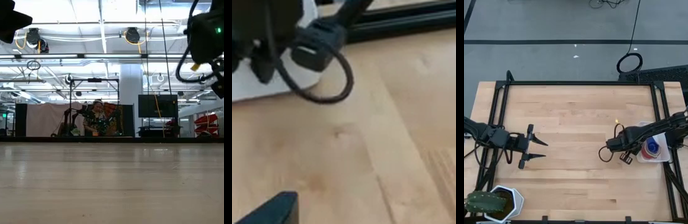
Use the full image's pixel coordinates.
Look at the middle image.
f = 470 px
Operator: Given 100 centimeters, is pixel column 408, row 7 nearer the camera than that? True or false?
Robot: true
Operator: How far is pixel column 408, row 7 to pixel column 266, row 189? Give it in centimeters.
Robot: 41.9 centimeters
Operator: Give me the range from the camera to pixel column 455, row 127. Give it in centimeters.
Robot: 48.2 centimeters
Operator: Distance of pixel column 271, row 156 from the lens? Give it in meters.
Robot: 0.472 meters
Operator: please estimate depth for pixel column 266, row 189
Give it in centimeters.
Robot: 42.9 centimeters
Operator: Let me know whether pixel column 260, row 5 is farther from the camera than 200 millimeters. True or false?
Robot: true
